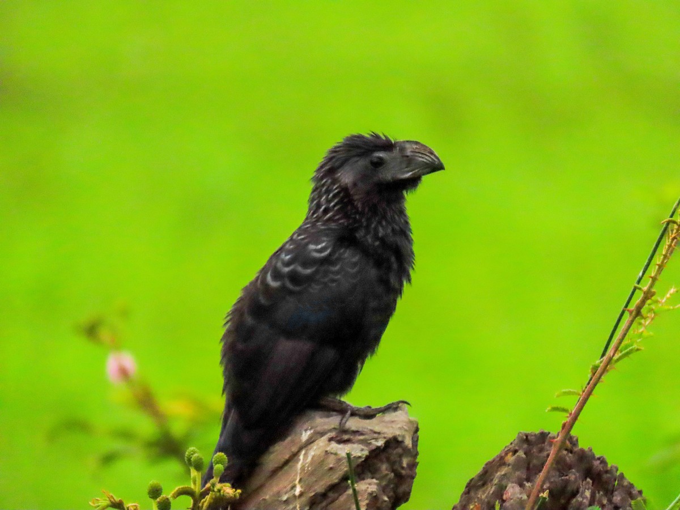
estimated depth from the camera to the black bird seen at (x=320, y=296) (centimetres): 55
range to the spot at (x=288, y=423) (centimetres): 54
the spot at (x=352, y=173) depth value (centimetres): 59
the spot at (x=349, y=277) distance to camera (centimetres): 56
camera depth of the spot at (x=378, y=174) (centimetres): 59
